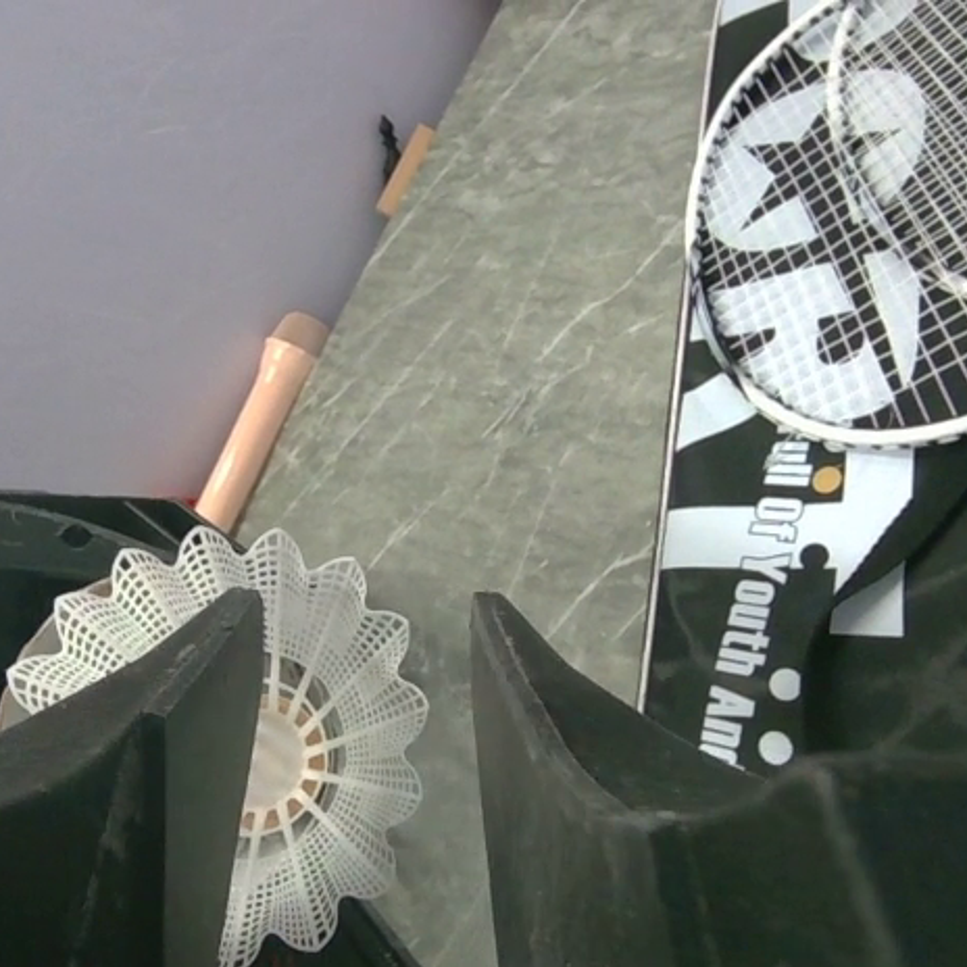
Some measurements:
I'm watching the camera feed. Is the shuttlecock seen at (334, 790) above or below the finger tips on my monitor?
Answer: In the picture, the shuttlecock seen at (334, 790) is below the finger tips.
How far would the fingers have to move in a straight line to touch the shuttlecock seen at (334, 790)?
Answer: Something like 2.4 inches.
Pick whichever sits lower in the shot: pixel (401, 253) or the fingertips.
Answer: In the shot, the fingertips appear lower than pixel (401, 253).
